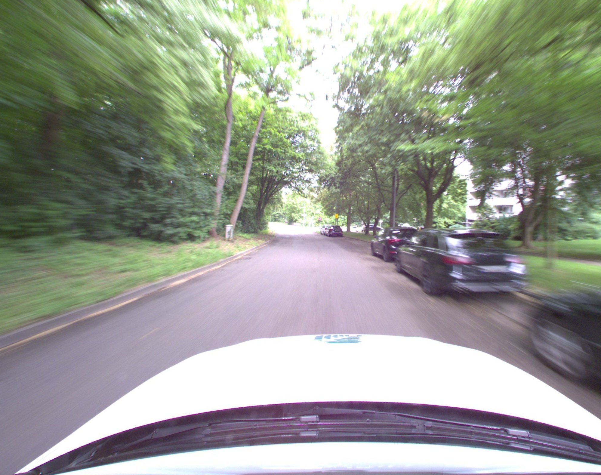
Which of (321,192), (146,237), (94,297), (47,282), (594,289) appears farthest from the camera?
(321,192)

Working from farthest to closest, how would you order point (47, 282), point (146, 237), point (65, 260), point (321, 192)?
point (321, 192)
point (146, 237)
point (65, 260)
point (47, 282)

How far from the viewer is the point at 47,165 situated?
8240mm

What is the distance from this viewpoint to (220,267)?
11.5 metres

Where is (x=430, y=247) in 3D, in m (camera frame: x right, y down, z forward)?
(3.01, 0.22, 6.39)

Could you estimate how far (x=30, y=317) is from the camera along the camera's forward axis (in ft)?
16.6

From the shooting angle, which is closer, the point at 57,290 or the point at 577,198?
the point at 57,290

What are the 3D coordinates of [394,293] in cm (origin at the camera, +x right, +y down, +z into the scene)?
(217, 124, 644)

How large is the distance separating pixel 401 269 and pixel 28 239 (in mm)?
9980

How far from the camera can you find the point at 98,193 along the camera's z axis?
1320 centimetres

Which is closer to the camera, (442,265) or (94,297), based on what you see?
(442,265)

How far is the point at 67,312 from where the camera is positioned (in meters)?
5.32

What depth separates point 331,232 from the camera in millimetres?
36250

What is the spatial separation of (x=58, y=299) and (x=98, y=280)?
1.61 metres

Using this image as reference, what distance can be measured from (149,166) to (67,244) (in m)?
7.07

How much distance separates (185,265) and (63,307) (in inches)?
179

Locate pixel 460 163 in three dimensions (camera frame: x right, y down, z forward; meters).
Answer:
(9.59, -4.35, 16.14)

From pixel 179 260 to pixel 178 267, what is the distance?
55 centimetres

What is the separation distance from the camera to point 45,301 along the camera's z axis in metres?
5.52

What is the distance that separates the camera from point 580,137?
192 inches

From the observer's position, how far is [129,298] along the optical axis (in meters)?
6.65

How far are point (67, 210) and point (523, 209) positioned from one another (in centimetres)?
2383
